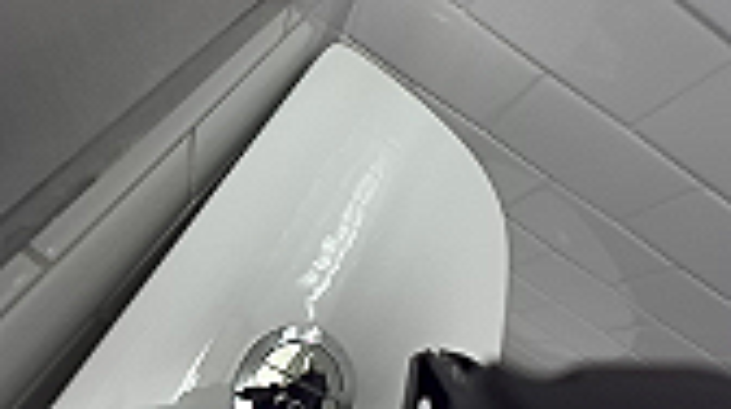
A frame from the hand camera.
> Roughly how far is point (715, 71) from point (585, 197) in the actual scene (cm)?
14.1 cm.
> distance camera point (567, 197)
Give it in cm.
38.0 cm.
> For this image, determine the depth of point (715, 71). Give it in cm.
25.6 cm.
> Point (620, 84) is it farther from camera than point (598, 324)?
No.
